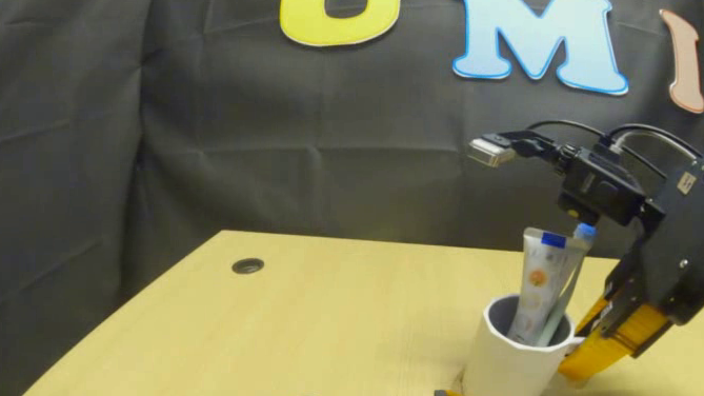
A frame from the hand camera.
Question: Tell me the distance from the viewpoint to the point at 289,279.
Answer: Approximately 54.8 cm

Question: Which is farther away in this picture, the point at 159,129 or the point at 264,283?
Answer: The point at 159,129

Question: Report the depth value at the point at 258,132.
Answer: Approximately 82.0 cm

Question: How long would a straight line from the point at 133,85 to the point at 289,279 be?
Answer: Approximately 87.3 cm

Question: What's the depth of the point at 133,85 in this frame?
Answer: Approximately 84.3 cm

